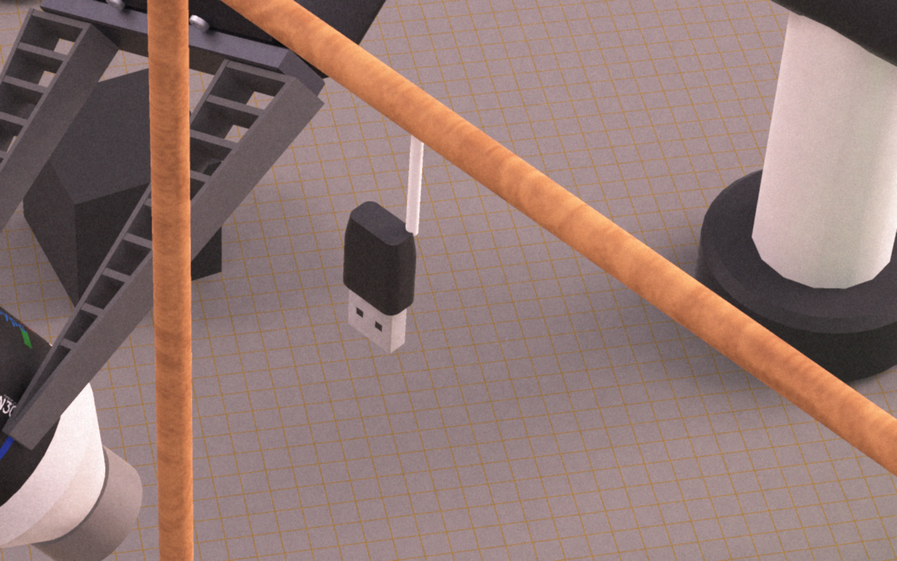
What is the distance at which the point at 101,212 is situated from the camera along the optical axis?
3.844ft

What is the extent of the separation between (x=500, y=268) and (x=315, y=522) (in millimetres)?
147

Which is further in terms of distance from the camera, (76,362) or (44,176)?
(44,176)

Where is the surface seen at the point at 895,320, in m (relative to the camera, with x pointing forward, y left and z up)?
(1.180, -0.166, -0.015)

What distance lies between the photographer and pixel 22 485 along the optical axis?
2.426ft

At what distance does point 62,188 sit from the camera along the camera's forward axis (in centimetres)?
117.1

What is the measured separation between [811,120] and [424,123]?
0.556m

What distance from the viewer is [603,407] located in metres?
1.185

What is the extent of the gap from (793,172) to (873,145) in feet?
0.113

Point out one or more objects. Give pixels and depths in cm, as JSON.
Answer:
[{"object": "plug", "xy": [379, 274], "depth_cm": 62.2}]

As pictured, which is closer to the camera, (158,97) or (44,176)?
(158,97)

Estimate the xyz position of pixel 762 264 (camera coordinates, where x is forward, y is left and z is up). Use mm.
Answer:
(1192, -118, 6)

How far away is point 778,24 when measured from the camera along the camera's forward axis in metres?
1.343

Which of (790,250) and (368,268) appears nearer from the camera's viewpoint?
(368,268)

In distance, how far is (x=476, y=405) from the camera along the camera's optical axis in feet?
3.878

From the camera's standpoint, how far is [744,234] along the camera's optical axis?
120.3 cm

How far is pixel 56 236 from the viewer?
1.201 meters

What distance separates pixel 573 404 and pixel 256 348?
12.1cm
